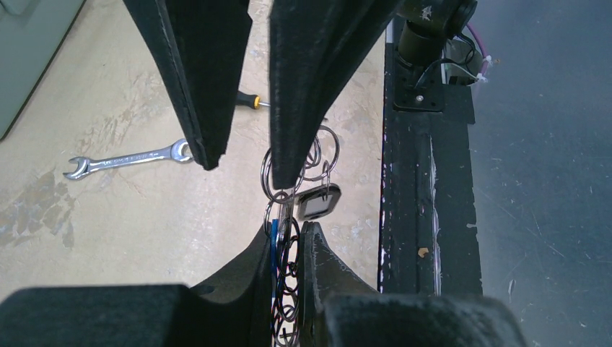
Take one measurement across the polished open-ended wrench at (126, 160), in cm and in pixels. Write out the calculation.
True span ≈ 14.4 cm
Edges: (76, 169), (184, 150)
Span in pixels = √((184 − 76)² + (169 − 150)²) = 110 px
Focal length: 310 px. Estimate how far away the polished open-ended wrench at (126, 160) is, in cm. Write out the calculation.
Depth = focal length × true span ÷ span in pixels = 310 × 14.4 ÷ 110 = 40.6 cm
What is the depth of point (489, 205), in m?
0.38
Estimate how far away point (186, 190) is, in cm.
39.5
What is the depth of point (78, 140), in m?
0.43
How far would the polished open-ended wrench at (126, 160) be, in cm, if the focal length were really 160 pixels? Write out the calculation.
Depth = focal length × true span ÷ span in pixels = 160 × 14.4 ÷ 110 = 20.9 cm
